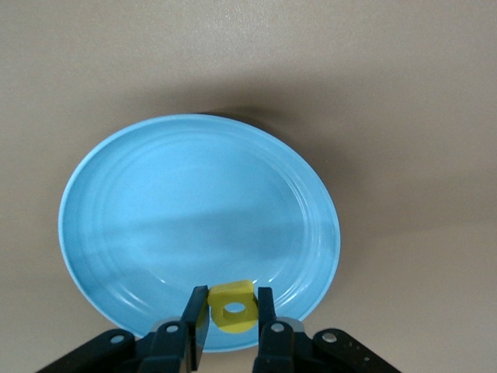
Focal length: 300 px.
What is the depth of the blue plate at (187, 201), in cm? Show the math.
True size ≈ 18.6 cm
Edge pixels: (59, 235), (333, 207)
Size in the image = √((333 − 59)² + (235 − 207)²) = 275 px
Depth = focal length × true size ÷ size in the image = 300 × 18.6 ÷ 275 = 20.3 cm
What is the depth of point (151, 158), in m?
0.20
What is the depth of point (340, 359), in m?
0.10
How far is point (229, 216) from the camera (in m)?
0.22
